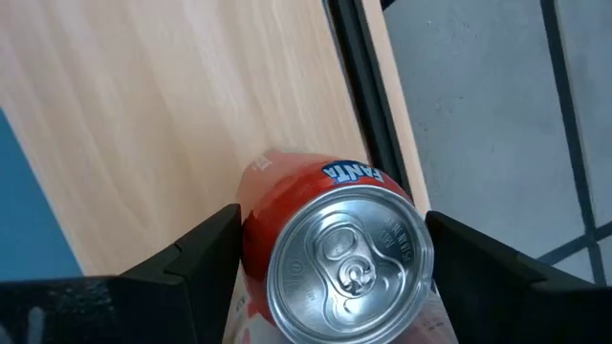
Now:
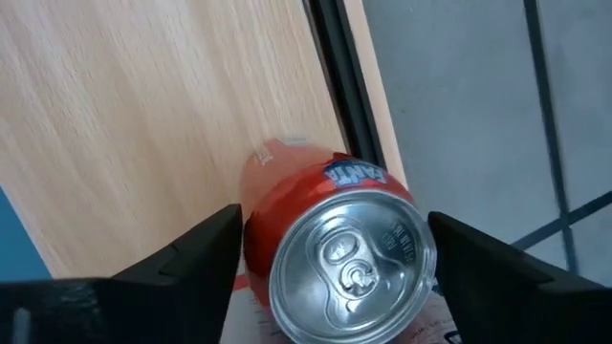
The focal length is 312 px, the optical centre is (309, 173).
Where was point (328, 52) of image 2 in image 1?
[352, 72]
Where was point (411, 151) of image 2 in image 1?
[428, 164]
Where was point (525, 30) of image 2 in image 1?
[544, 42]
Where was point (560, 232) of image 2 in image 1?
[586, 250]
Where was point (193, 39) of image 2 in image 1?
[226, 63]
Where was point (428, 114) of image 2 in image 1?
[445, 127]
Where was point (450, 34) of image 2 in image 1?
[467, 48]
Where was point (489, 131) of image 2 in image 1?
[508, 144]
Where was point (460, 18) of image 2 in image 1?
[477, 31]
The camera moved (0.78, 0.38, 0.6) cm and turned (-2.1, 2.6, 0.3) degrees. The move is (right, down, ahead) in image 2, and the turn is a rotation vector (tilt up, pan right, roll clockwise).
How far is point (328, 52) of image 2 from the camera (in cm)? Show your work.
Match in image 1: (352, 72)
Lens distortion: small
With the camera's turn undone = (352, 72) rotated by (2.1, -2.6, -0.3) degrees = (338, 60)
Disparity in x = 338 − 328 = 10 px
Pixels from centre = 338 − 309 = 29 px
Depth = (focal length × move right − pixels from centre × move ahead) / disparity = (312 × 0.78 − 29 × 0.6) / 10 = (243.36 − 17.4) / 10 = 225.96 / 10 = 22.6 cm
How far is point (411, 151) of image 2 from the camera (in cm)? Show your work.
Match in image 1: (428, 164)
Lens distortion: small
With the camera's turn undone = (428, 164) rotated by (2.1, -2.6, -0.3) degrees = (412, 152)
Disparity in x = 412 − 411 = 1 px, too small to triangulate
Depth by eye ≈ 122.0 cm
